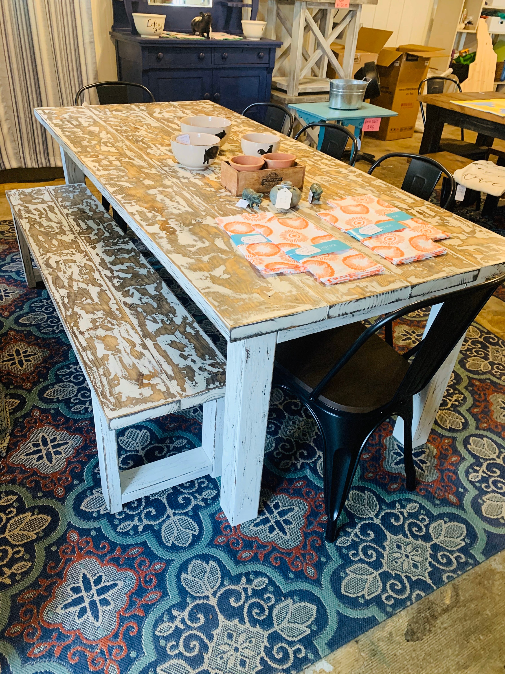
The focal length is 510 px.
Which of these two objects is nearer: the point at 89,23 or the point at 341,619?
the point at 341,619

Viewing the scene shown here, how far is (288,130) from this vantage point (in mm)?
2951

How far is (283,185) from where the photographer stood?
163cm

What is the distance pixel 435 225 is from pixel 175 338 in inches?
35.3

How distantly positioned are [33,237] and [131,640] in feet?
5.12

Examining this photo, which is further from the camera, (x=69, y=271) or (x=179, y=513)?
(x=69, y=271)

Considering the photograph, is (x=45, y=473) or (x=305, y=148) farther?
(x=305, y=148)

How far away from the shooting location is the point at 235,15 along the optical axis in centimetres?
402

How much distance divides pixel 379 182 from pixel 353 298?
0.95 m

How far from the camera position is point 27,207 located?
237 cm

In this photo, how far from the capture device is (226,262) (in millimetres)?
1326

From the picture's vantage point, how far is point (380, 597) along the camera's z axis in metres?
1.41

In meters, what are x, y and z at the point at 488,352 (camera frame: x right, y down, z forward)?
(1.13, 0.07, 2.44)

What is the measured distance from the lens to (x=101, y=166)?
74.0 inches

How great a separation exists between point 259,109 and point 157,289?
2.93m

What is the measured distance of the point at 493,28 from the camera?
18.8 feet

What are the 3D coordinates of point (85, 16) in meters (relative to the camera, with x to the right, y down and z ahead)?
(-1.16, -2.24, 3.56)

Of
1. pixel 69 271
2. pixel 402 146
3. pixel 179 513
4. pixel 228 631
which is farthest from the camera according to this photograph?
pixel 402 146

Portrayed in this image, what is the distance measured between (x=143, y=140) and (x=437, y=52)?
4.12m

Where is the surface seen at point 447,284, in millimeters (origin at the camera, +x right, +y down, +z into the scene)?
(519, -139, 1354)

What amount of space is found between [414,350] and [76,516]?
1.13m

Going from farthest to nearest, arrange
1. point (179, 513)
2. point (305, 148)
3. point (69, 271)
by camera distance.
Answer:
point (305, 148) > point (69, 271) > point (179, 513)

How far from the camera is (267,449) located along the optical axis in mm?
1849
